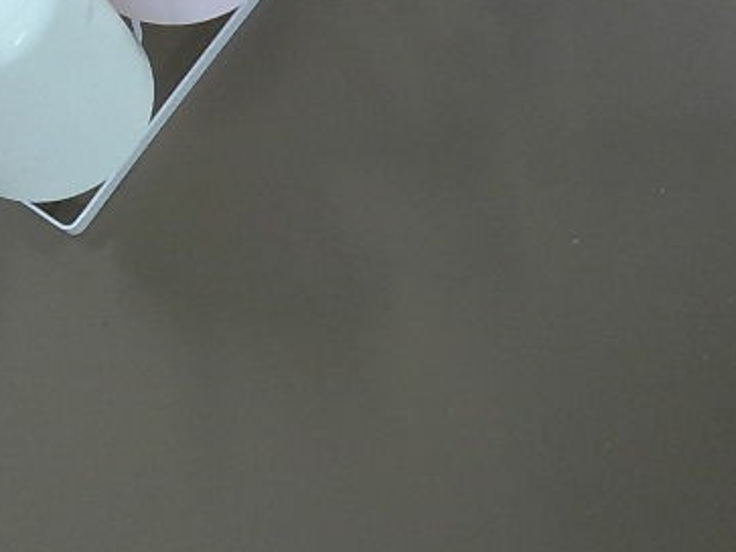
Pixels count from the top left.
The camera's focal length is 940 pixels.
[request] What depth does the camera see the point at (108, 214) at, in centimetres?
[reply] around 39.5 centimetres
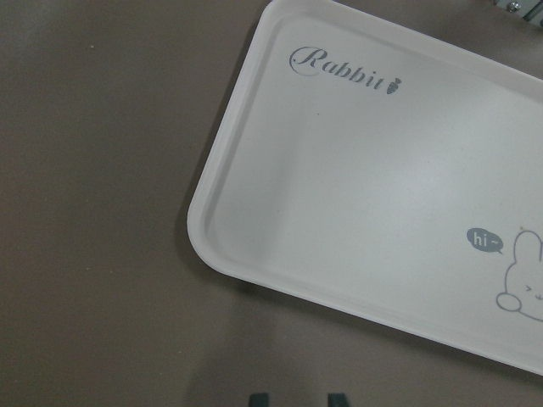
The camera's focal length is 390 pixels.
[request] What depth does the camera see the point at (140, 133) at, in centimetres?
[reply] around 26.7 centimetres
